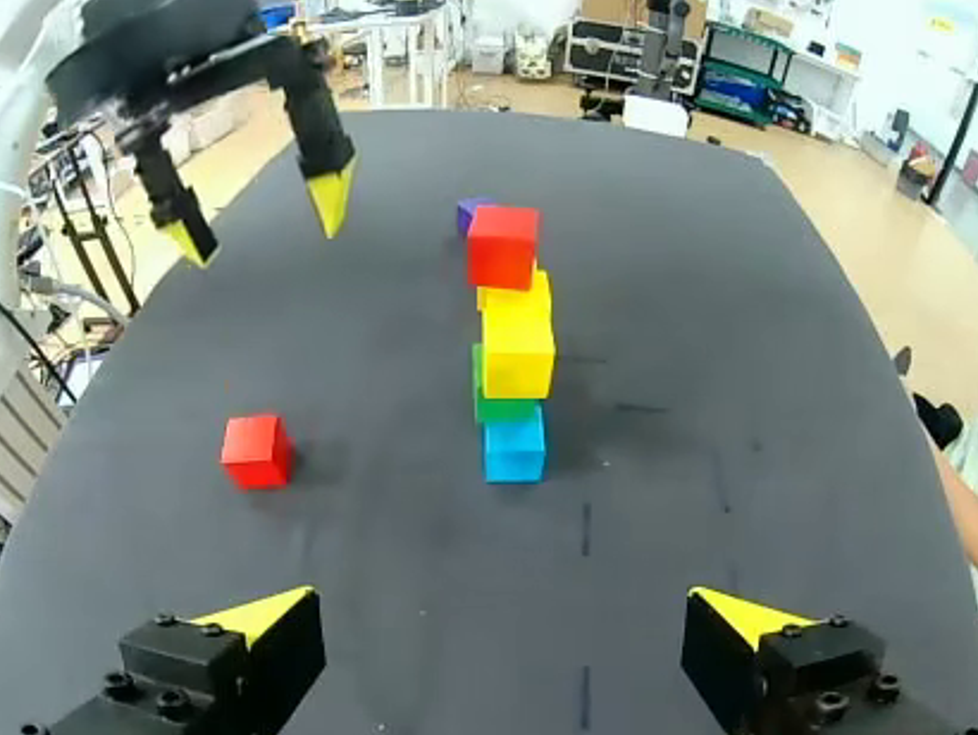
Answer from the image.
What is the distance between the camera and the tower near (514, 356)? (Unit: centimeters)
~21.4 centimeters.
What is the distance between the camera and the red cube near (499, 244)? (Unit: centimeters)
~21.6 centimeters.
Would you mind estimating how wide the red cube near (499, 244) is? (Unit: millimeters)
~31 millimeters.
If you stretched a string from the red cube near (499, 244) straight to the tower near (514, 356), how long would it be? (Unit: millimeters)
~52 millimeters.
